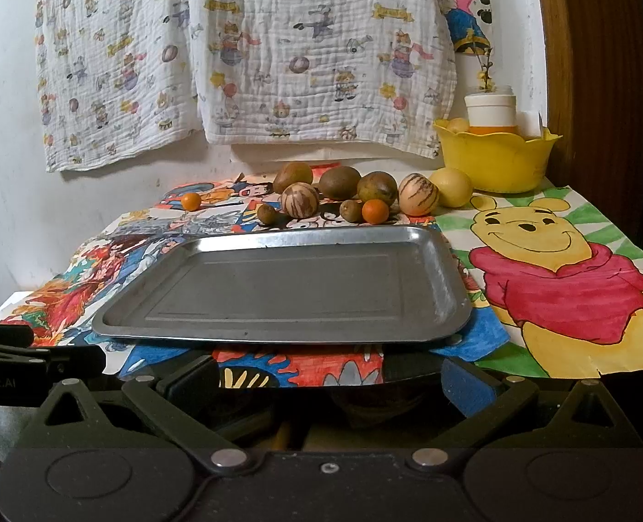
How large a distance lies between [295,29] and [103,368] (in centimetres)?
59.0

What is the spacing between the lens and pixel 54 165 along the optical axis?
0.677m

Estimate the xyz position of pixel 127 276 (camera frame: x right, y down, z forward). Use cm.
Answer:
(-23.3, 1.7, 36.5)

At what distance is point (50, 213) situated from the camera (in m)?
0.769

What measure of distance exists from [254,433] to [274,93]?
0.557 metres

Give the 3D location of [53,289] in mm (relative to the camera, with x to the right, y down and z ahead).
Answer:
(-358, 33, 354)

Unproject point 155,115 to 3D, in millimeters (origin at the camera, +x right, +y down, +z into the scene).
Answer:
(-337, -299, 596)

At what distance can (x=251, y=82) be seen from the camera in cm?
54.9

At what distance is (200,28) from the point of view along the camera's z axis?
0.479 meters

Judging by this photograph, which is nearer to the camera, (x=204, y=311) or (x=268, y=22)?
(x=204, y=311)

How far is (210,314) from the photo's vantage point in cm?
27.2

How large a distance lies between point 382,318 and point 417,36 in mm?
498

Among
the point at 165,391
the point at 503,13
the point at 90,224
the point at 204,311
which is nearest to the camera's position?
the point at 165,391

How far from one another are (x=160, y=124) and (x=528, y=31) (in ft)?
2.432

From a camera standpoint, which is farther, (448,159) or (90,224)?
(90,224)

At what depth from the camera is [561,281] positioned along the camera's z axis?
0.256 m

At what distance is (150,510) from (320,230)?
34.5cm

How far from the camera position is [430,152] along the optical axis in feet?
1.911

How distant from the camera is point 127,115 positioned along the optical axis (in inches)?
24.31

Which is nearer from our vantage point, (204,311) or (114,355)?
(114,355)

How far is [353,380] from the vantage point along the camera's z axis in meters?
0.186

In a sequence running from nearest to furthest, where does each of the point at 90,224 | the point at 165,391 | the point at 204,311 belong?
the point at 165,391 < the point at 204,311 < the point at 90,224

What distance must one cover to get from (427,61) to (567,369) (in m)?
0.525
